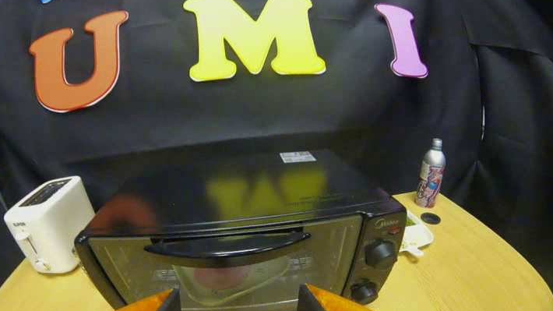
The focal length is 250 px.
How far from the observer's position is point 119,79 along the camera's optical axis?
46.4 cm

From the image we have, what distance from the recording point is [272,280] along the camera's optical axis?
209mm

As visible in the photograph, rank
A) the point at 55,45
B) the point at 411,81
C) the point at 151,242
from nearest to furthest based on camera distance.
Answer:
the point at 151,242 < the point at 55,45 < the point at 411,81

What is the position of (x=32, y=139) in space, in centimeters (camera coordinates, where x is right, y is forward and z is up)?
(-62.8, 41.8, 8.4)

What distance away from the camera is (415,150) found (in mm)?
678

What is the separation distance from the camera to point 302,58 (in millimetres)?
550

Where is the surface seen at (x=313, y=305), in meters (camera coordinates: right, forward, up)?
(0.023, 0.108, -0.088)

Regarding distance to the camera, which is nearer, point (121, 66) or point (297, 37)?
point (121, 66)

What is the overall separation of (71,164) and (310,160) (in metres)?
0.56

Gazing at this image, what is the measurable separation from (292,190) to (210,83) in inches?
15.07

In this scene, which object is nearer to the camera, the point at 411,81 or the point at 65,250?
the point at 65,250

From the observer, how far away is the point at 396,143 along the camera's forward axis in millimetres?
657

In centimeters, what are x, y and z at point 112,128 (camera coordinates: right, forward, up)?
(-36.7, 47.9, 8.2)

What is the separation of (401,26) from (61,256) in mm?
1005

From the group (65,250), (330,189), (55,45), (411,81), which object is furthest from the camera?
(411,81)

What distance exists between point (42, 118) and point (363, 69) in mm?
829

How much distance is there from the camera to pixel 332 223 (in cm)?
19.4

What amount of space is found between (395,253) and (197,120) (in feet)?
1.55

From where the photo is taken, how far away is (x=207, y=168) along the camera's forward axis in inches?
12.79

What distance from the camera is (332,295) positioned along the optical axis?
0.12m

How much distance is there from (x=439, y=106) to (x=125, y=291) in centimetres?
87.9

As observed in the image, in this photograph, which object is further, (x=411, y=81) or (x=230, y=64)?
(x=411, y=81)

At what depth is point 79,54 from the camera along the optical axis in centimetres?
42.4
